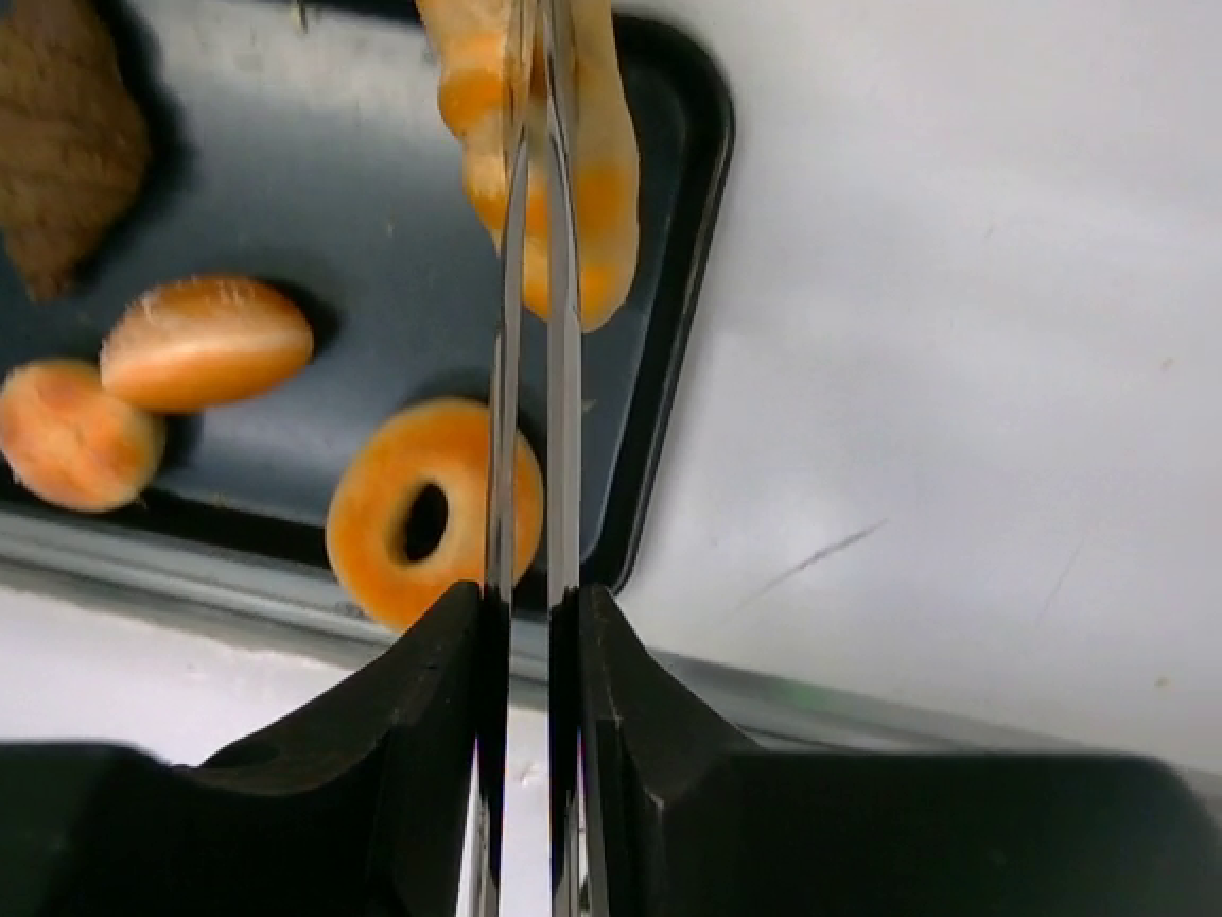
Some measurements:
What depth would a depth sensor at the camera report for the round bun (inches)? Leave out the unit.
13.3

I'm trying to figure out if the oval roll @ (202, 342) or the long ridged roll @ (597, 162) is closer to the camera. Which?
long ridged roll

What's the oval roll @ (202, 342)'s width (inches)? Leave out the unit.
1.9

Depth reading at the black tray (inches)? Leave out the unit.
11.7

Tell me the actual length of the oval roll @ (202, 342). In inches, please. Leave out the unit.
3.1

